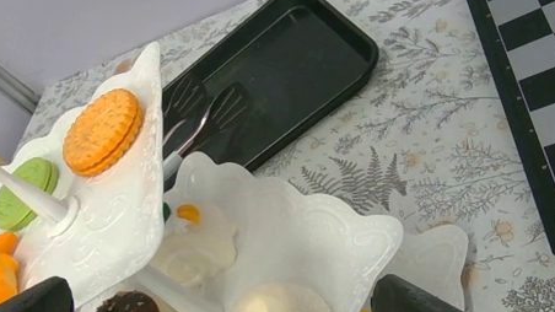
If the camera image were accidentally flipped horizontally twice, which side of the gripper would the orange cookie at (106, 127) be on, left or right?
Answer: Left
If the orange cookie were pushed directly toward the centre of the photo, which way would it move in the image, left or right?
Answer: Right
